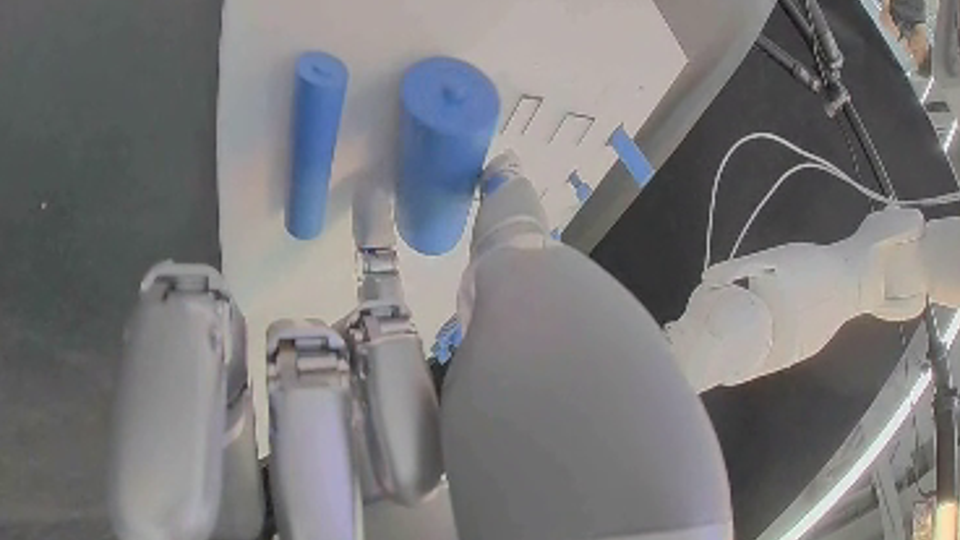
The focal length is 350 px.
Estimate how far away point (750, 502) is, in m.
0.791
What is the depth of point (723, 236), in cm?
61.8
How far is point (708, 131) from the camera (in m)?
0.600
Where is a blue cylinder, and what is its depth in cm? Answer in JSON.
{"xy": [322, 79], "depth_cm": 8.0}
